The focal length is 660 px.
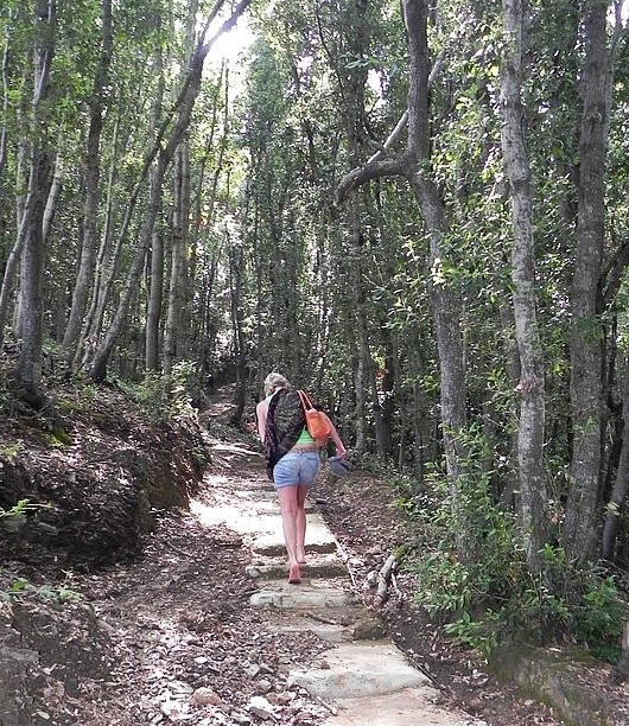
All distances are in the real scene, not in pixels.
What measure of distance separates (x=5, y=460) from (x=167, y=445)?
404 centimetres

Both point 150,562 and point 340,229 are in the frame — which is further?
point 340,229

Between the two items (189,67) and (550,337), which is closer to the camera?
(550,337)

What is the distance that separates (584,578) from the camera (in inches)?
172

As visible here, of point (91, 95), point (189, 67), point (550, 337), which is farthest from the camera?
point (189, 67)

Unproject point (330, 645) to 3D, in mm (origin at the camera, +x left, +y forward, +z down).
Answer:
(-117, 4740, 2062)

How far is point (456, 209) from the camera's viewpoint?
5678mm

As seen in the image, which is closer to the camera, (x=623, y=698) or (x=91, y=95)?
(x=623, y=698)

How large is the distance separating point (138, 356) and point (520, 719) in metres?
22.0

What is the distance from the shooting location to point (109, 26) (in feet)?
30.2

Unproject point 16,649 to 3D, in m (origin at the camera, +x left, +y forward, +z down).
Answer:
(1.44, 3.18, 1.39)

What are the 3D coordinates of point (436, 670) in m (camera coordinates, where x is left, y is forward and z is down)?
(-0.86, 4.56, 2.17)

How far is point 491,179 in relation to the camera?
514 cm

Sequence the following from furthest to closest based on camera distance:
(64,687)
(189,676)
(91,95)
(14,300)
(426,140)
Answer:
(14,300), (91,95), (426,140), (189,676), (64,687)

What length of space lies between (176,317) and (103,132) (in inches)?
149

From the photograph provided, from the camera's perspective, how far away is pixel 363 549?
7.61m

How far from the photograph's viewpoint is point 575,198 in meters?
5.76

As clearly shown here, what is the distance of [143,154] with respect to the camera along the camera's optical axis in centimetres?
1408

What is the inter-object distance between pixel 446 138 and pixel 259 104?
1678 centimetres

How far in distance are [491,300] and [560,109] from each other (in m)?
1.85

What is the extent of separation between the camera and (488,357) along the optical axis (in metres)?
6.98

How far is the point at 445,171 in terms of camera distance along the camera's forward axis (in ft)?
18.2

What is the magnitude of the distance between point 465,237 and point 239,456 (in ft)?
42.8
